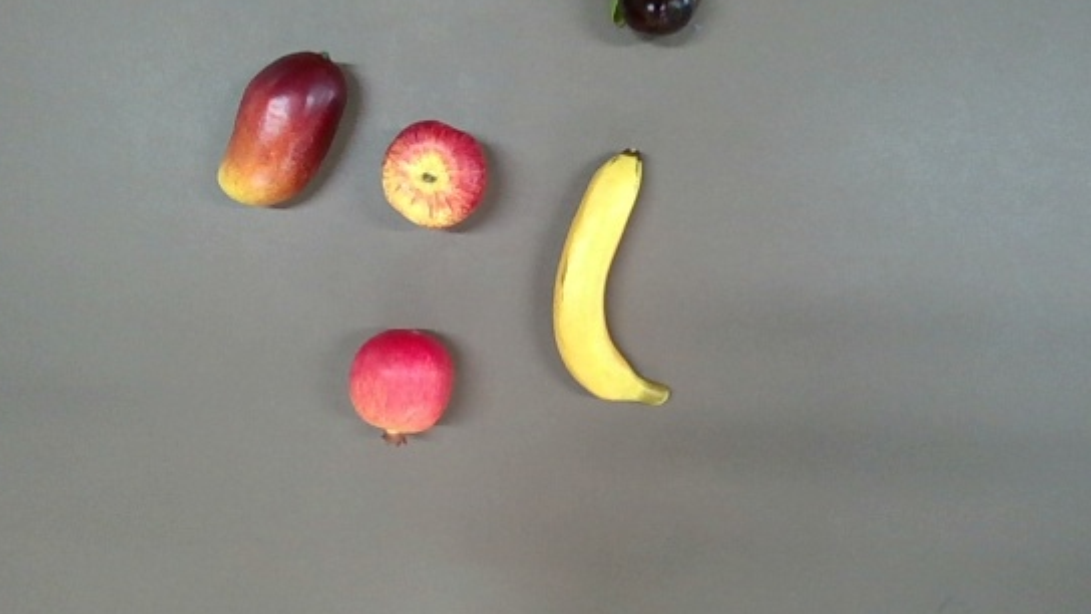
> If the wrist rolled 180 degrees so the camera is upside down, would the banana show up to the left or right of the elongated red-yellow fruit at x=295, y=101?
left
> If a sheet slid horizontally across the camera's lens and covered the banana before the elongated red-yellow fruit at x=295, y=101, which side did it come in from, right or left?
right
